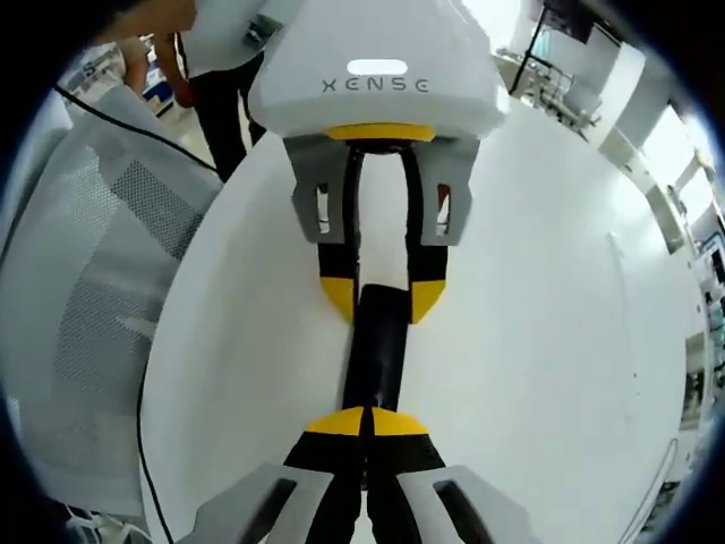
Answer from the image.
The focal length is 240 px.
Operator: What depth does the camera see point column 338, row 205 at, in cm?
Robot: Around 11.5 cm
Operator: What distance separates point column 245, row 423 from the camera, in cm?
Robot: Around 14.9 cm
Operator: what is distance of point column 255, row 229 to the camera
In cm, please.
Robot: Around 20.8 cm
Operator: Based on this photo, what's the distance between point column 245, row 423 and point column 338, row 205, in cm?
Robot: Around 17.0 cm
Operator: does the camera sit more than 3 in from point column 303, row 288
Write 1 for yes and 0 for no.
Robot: 1
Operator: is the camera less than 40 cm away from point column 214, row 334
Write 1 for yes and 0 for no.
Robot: 1
